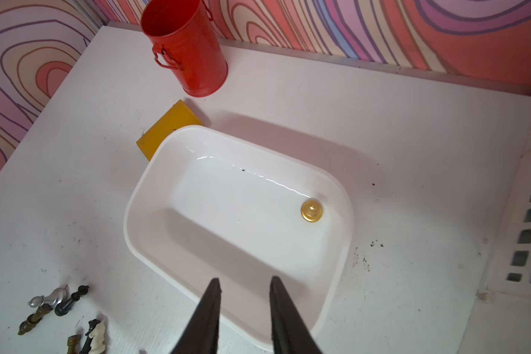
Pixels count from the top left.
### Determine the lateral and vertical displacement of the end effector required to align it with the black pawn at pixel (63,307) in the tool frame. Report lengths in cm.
26.7 cm left / 21.0 cm down

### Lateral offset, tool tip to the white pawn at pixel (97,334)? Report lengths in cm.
20.0 cm left

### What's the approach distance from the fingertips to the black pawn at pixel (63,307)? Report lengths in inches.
4.6 in

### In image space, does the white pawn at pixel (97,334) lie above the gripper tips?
no

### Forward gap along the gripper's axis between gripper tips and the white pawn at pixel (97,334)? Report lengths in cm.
8.9 cm

